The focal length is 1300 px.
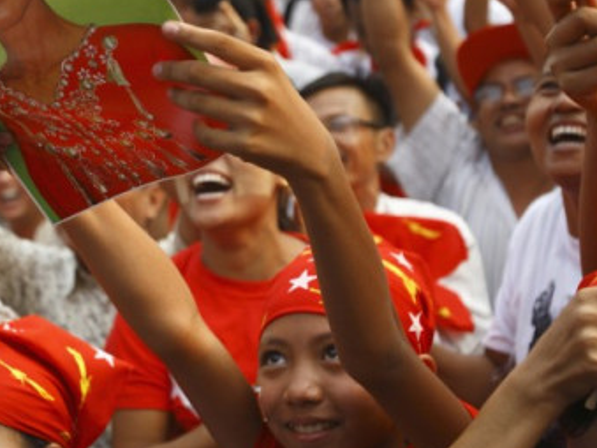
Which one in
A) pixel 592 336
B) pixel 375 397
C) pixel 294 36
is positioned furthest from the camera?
pixel 294 36

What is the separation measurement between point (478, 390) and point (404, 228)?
606mm

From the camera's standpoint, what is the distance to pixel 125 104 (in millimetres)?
1711

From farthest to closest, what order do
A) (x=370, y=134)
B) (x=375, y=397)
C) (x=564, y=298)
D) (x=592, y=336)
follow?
(x=370, y=134)
(x=564, y=298)
(x=375, y=397)
(x=592, y=336)

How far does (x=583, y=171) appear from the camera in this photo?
6.83ft

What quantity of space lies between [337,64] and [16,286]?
7.20ft

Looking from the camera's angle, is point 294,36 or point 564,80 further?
point 294,36

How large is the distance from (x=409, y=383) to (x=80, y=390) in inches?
32.5

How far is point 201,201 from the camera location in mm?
3124

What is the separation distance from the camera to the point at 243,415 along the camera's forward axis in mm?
2445

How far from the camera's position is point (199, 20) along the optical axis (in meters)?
5.36

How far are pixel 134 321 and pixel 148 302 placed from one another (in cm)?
5

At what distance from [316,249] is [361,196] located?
5.74 ft

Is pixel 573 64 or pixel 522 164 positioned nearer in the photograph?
pixel 573 64

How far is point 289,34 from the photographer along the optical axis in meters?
5.94

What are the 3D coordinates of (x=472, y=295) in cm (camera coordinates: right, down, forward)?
(44, 18, 333)

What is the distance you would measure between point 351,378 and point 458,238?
125 centimetres

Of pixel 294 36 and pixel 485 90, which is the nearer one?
pixel 485 90

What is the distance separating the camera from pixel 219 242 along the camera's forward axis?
3.17 metres

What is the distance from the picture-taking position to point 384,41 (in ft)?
13.8

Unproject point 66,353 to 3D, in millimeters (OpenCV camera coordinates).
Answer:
(-464, 258, 2595)

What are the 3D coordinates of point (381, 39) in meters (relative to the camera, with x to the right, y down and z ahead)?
(0.27, -0.60, 4.22)

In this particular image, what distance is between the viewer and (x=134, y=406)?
299 cm
